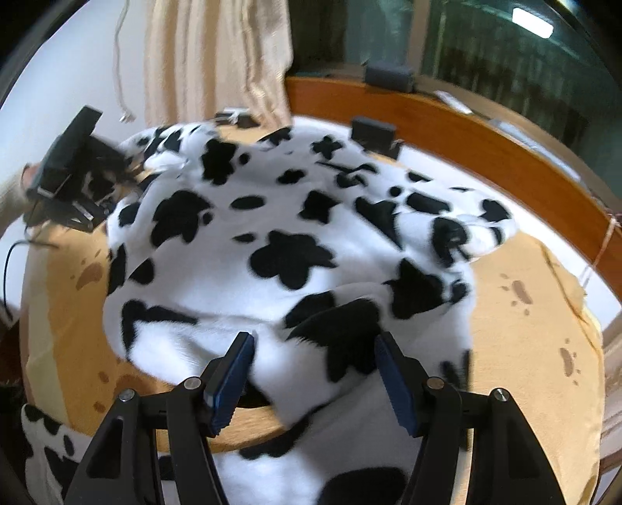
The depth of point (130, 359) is 10.6 cm.
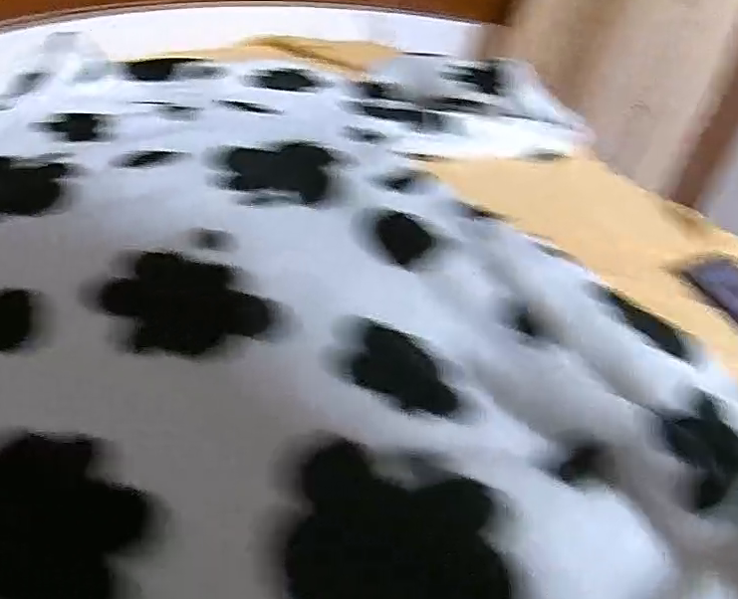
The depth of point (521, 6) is 76.3 cm.
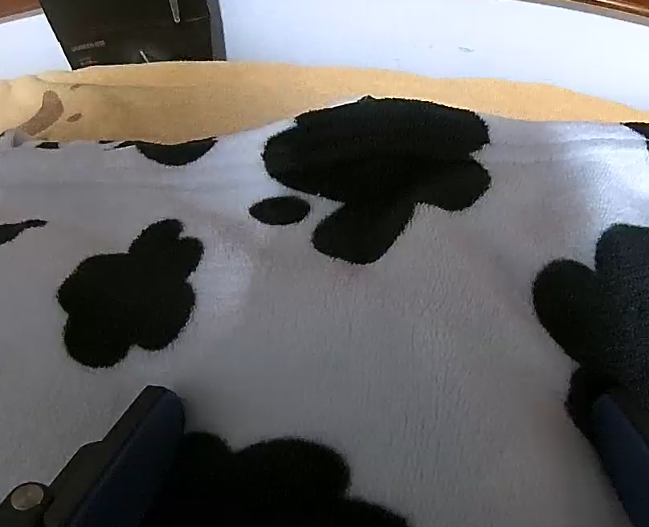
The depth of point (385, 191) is 14.2 cm.
